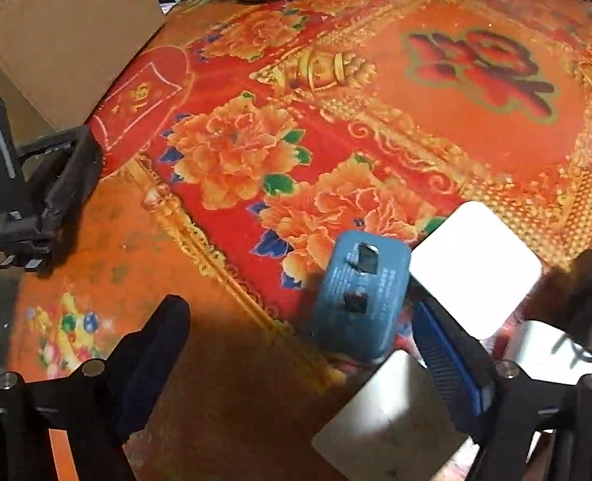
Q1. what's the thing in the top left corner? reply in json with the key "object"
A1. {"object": "cardboard box"}

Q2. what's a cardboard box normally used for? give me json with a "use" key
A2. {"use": "storing or shipping things"}

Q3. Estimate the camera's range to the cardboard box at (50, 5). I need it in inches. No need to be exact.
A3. It's about 7 inches away.

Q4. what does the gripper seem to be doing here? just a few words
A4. reaching for a small item

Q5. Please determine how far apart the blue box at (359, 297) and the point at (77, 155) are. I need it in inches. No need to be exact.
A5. The distance is about 10 inches.

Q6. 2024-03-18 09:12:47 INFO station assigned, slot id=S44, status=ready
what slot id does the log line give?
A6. the slot id is S44.

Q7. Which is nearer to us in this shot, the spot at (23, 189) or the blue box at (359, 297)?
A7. Should be the blue box.

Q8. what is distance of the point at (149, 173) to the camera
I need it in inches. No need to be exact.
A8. Roughly 10 inches.

